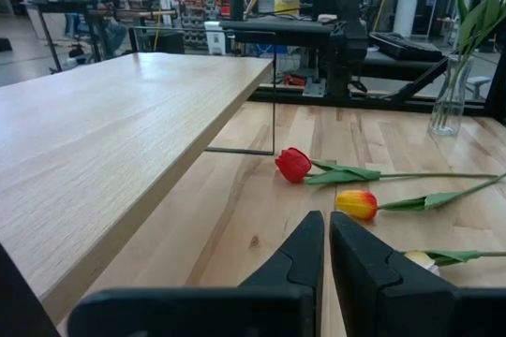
**Question:** What is the separation between the fingertips and the red tulip at <293, 164>? Roughly is fine. Tell me briefly.
**Answer:** 296 mm away.

